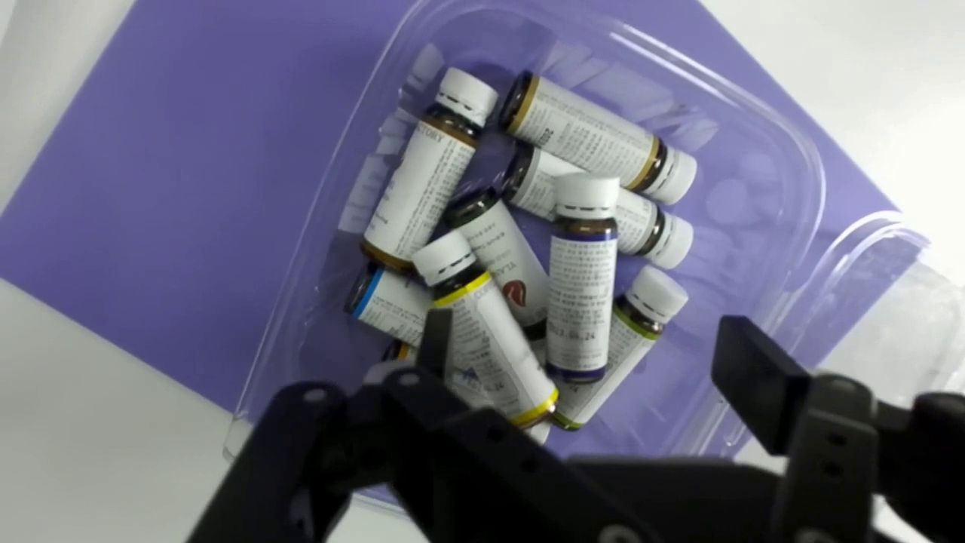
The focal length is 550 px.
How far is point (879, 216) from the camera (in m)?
0.257
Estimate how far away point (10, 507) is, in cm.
25.2
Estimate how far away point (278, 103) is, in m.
0.216
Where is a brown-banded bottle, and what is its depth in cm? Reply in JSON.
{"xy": [423, 188], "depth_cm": 20.5}
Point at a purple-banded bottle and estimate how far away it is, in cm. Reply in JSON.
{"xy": [580, 301], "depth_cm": 20.4}
